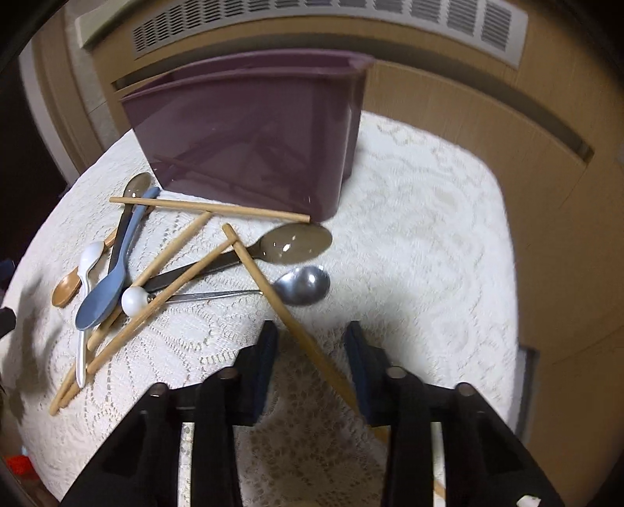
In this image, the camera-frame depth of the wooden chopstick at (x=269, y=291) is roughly 13.4 cm.
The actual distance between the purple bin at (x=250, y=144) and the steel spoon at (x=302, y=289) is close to 9.2 cm.
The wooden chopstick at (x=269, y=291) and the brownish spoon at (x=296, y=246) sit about 3.8 cm from each other.
